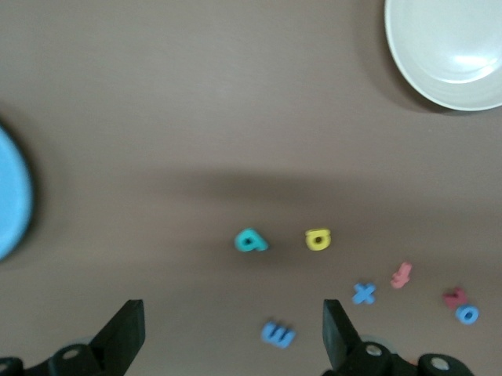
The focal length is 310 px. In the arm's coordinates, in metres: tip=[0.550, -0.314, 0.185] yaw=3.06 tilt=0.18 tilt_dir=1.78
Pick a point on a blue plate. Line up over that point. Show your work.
Blue plate: at (16, 188)
Where the gripper would land: (235, 202)
Offset right in the picture ≈ -0.231 m
Offset up in the picture ≈ 0.029 m
Picture right, in the arm's axes = (cos(yaw), sin(yaw)) = (cos(3.06), sin(3.06)) = (-0.997, 0.082)
Picture up, in the arm's axes = (-sin(yaw), cos(yaw)) = (-0.082, -0.997)
Move = offset right * picture right + offset up * picture up = -0.231 * (-0.997, 0.082) + 0.029 * (-0.082, -0.997) = (0.228, -0.048) m
Goal = tip + move = (0.550, -0.314) + (0.228, -0.048) = (0.778, -0.362) m
Length of the move = sqrt(0.228^2 + (-0.048)^2) = 0.233 m
Lined up already (within 0.02 m)? 0.233 >= 0.02, so no
